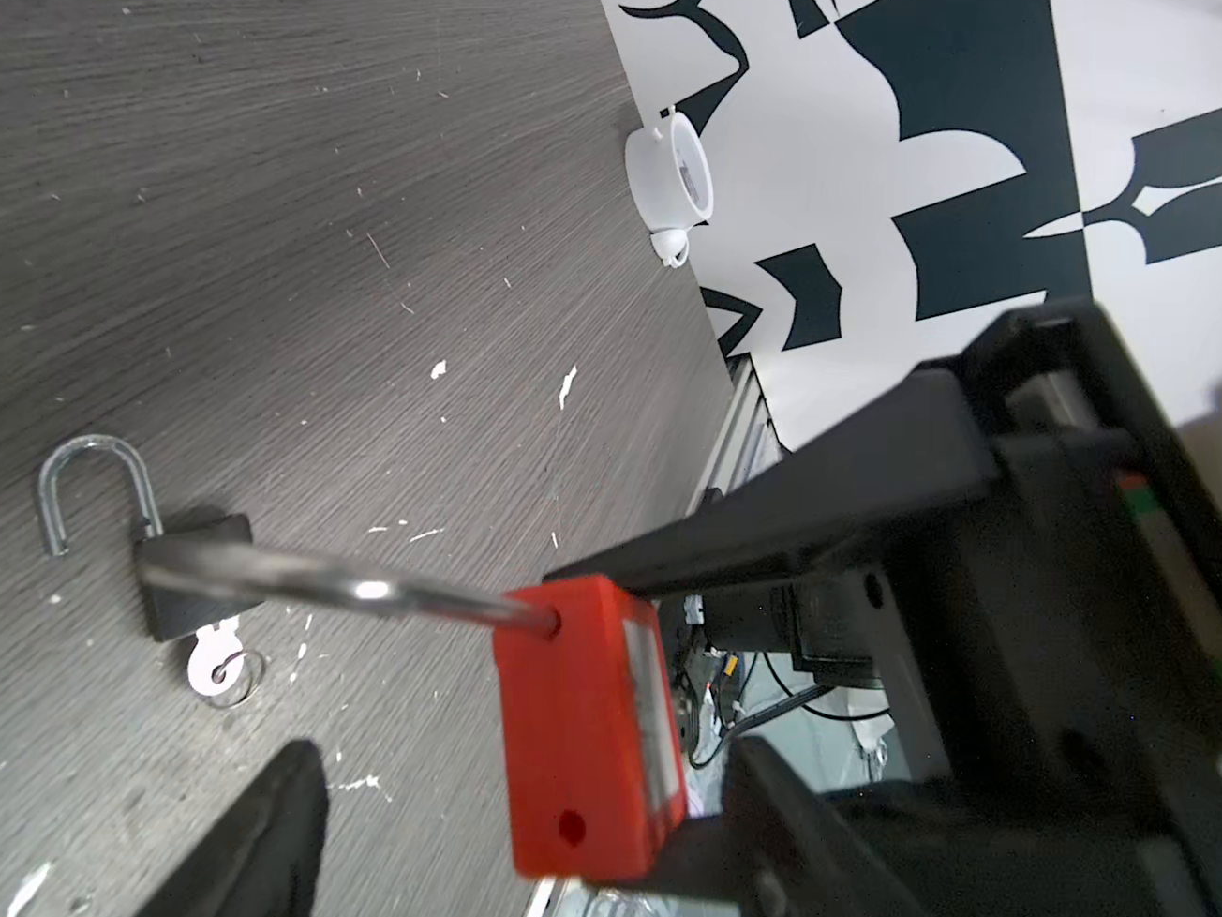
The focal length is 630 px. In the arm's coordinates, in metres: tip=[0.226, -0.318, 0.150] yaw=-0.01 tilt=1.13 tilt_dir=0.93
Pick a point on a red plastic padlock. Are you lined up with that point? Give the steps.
Red plastic padlock: at (589, 736)
Going straight down, the gripper lands at: (508, 782)
Error right in the image ≈ 0.005 m
Error up in the image ≈ 0.006 m
Image right, in the arm's axes = (cos(yaw), sin(yaw)) = (cos(-0.01), sin(-0.01)) = (1.000, -0.010)
Image up, in the arm's axes = (-sin(yaw), cos(yaw)) = (0.010, 1.000)
Move = error right × image right + error up × image up = 0.005 × (1.000, -0.010) + 0.006 × (0.010, 1.000) = (0.005, 0.006) m
Target = tip + move = (0.226, -0.318) + (0.005, 0.006) = (0.231, -0.312) m
Distance to move = √(0.005² + 0.006²) = 0.008 m
Lined up (within 0.02 m)? 0.008 < 0.02, so yes
